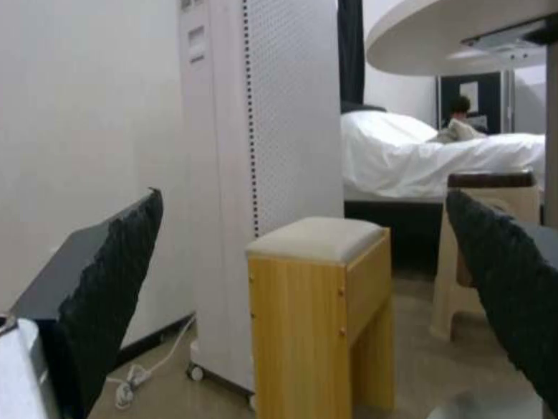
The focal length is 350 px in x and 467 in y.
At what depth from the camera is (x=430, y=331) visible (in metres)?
1.40

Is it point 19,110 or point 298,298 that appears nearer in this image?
point 298,298

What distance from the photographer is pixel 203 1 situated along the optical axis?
101.9cm

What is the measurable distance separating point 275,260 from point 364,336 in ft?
1.35

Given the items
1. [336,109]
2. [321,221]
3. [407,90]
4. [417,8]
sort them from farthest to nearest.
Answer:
[407,90], [336,109], [321,221], [417,8]

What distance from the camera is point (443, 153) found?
5.806ft

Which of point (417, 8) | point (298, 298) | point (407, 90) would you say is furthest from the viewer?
point (407, 90)

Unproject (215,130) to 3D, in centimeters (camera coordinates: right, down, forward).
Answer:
(-19.2, -17.7, 104.4)

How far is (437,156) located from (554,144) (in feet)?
3.73

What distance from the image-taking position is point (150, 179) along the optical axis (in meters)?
1.46

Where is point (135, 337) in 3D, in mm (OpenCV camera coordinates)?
(-581, 389, 1412)

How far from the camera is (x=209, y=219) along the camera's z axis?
1100 millimetres

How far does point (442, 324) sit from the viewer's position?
1.36 meters

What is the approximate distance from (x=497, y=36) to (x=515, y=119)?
175.27 inches

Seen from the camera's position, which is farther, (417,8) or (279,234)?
(279,234)

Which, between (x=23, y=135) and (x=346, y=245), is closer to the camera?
(x=346, y=245)

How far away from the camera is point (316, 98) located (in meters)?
1.22

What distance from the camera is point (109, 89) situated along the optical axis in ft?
4.31

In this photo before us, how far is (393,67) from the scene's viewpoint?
865 millimetres

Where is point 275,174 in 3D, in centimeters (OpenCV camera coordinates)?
(-1.2, -7.8, 105.7)

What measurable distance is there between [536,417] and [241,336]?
0.81 meters

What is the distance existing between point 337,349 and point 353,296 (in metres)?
0.09

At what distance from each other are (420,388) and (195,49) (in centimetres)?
105.0
